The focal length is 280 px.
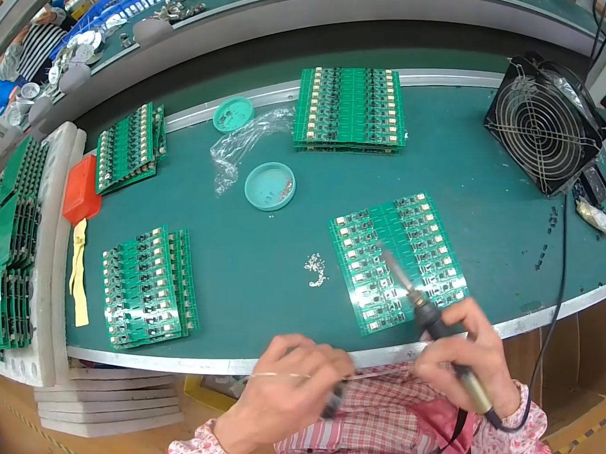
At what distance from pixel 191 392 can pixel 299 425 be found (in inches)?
34.17

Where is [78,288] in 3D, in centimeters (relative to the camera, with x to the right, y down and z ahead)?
(-39.6, 10.1, 37.1)

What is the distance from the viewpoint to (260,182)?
14.52 inches

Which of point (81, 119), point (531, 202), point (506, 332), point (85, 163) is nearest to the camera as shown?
point (506, 332)

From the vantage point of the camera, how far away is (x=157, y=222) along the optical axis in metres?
0.382

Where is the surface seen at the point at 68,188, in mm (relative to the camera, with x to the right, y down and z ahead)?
(-459, -86, 407)

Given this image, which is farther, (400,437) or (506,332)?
(400,437)

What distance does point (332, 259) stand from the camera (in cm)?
32.0

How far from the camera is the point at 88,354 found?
0.330 m

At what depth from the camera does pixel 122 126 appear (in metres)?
0.425

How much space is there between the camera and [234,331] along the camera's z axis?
0.312 metres

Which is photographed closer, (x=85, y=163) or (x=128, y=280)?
(x=128, y=280)

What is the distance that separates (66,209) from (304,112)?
45.9cm

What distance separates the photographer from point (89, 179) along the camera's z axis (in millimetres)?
408

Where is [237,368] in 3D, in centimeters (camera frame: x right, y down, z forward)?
(-7.8, 16.6, 29.6)

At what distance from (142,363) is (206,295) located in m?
0.144

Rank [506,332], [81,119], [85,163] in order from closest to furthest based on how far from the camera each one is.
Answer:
[506,332], [85,163], [81,119]

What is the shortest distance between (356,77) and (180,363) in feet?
1.517

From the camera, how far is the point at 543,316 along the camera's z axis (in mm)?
246

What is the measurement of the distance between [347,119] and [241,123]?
16.8cm

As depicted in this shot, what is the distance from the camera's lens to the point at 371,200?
0.335 meters

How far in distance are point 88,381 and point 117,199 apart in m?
0.633
